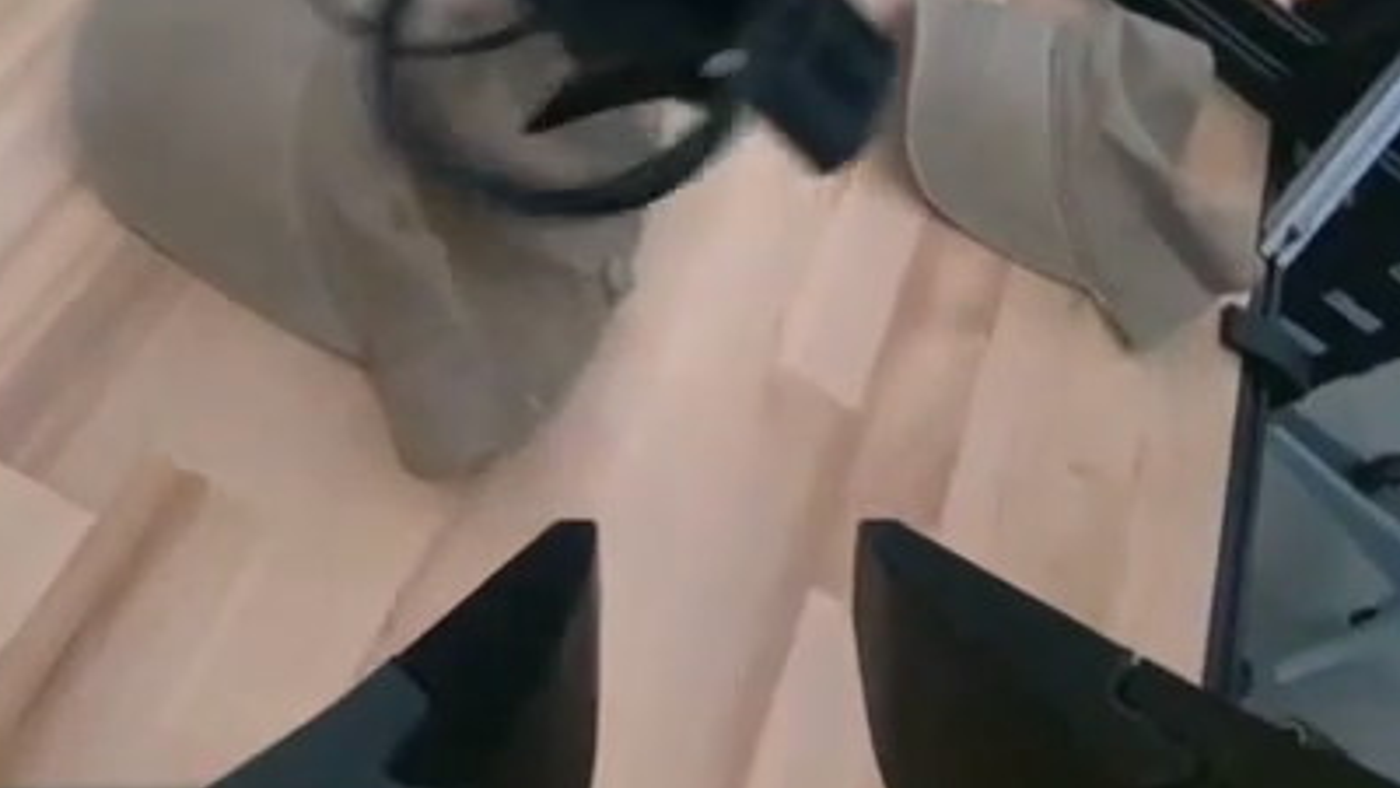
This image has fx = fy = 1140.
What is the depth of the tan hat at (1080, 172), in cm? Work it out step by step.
True size ≈ 13.5 cm
Edges: (1065, 282), (1103, 12)
Size in pixels = sqrt((1103 - 1065)^2 + (282 - 12)^2) = 273 px
Depth = focal length * true size / size in pixels = 1140 * 13.5 / 273 = 56.4 cm
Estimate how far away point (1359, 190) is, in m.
0.709
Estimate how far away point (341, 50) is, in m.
0.377
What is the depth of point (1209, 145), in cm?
66.5
